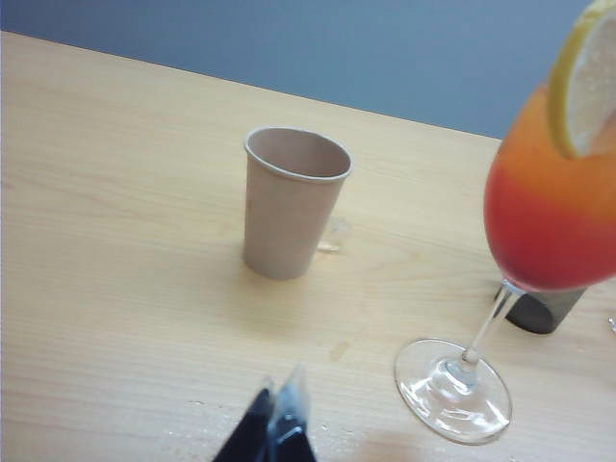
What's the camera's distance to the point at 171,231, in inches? 13.5 in
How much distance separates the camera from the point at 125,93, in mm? 541 mm
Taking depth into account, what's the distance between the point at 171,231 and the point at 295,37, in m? 0.413 m
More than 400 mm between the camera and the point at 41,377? nope
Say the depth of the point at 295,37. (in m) 0.632 m
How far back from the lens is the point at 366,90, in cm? 67.5 cm
